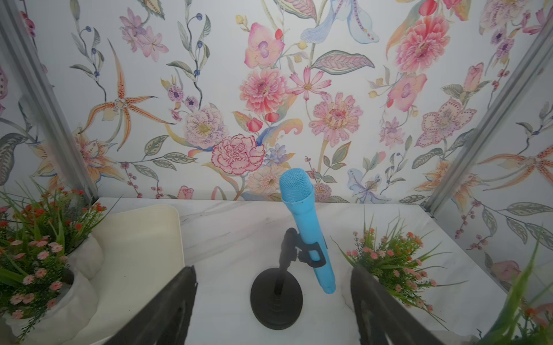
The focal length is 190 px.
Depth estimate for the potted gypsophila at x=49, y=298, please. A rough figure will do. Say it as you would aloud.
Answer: Twenty-nine centimetres
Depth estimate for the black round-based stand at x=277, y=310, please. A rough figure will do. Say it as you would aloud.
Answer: Thirty-eight centimetres
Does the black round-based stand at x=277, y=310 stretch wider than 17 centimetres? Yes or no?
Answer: No
